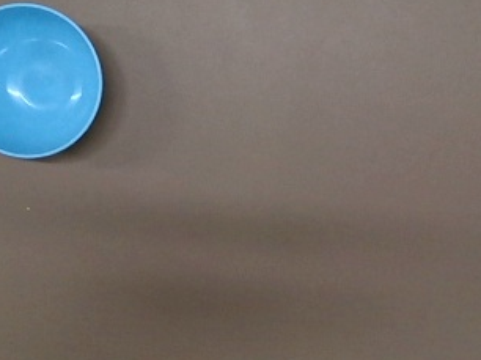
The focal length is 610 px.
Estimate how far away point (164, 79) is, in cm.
58.0
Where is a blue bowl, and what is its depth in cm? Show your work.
Location: (22, 68)
Edge pixels: (25, 3), (25, 157)
Size in pixels = 157 − 3 = 154 px
Real size ≈ 13.5 cm
Depth = focal length × real size / size in pixels = 610 × 13.5 / 154 = 53.5 cm
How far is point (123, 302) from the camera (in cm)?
60.4
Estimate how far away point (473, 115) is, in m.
0.582
